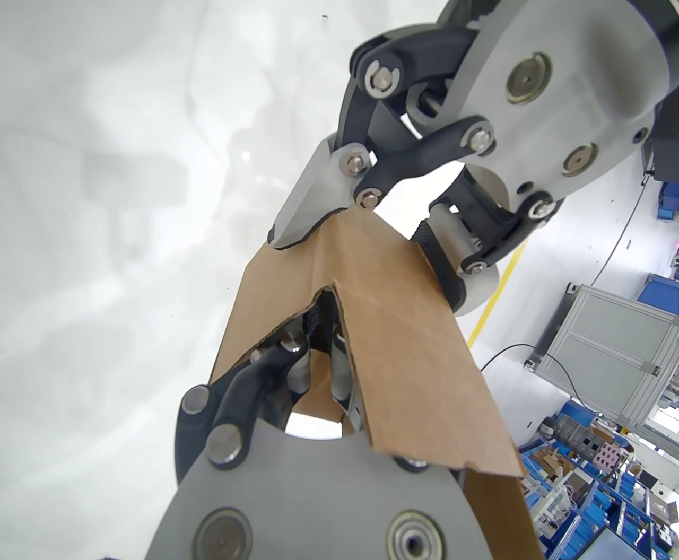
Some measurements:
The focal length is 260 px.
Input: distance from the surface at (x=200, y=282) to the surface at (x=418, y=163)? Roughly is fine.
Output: The actual distance between the surface at (x=200, y=282) and the surface at (x=418, y=163) is close to 23 cm.
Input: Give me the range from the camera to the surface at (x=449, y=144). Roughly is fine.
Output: The distance between the lens and the surface at (x=449, y=144) is 7 cm.
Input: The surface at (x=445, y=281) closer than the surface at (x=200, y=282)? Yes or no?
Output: yes
